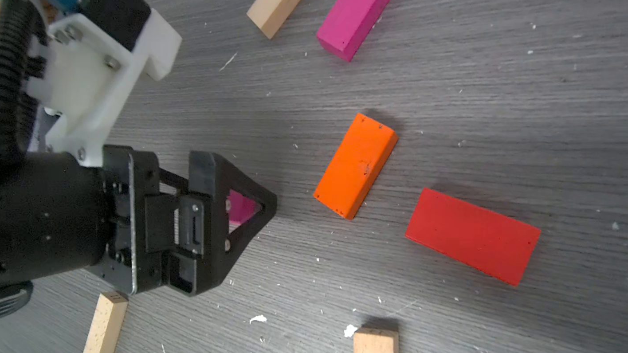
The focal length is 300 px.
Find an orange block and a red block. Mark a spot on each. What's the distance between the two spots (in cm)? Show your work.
Orange block: at (370, 139), depth ≈ 19.0 cm
Red block: at (471, 233), depth ≈ 15.8 cm
Offset in the image plane ≈ 7.3 cm
Depth offset = 19.0 - 15.8 = 3.2 cm
Total distance = √(offset in the image plane² + depth offset²) = √(7.3² + 3.2²) = 8.0 cm
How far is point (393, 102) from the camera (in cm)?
20.2
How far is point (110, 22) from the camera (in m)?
0.139
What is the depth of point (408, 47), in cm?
20.2
